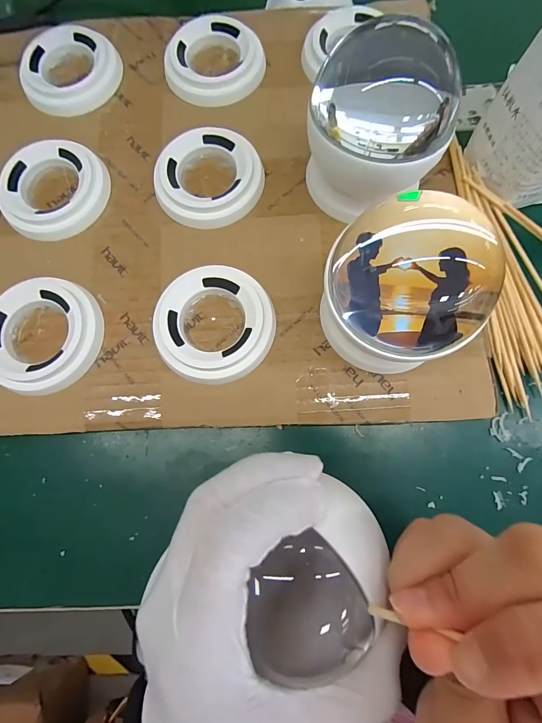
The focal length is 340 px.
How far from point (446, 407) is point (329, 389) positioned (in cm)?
6.7

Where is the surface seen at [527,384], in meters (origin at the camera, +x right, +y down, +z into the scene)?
(0.152, 0.013, 0.201)

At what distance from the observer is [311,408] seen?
194 millimetres

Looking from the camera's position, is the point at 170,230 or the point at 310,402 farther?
the point at 170,230

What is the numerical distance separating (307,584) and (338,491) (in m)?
0.04

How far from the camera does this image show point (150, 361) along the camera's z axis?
8.08 inches

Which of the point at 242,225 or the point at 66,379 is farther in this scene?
the point at 242,225

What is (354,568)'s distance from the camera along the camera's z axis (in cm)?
12.1

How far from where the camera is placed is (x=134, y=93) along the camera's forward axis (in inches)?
9.90

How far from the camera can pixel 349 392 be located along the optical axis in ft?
0.64

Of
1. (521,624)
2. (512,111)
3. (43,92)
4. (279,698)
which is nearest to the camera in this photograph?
(521,624)

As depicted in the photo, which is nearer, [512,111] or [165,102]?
[512,111]

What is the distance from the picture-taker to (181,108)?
0.25 metres

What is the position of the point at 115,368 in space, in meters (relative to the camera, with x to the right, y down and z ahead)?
(-0.094, 0.004, 0.205)

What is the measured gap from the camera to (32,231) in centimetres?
22.2

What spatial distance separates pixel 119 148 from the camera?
241mm

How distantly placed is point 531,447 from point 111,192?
12.16 inches

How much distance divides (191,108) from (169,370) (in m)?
0.19

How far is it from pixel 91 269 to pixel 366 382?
18.7cm

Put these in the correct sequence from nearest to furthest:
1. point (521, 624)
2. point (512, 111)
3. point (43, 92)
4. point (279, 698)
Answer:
point (521, 624), point (279, 698), point (512, 111), point (43, 92)

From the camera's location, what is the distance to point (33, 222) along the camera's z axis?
0.727 ft

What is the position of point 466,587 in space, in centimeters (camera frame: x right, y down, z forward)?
(5.7, 6.7, 10.0)

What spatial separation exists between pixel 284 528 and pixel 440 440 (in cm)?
12.5
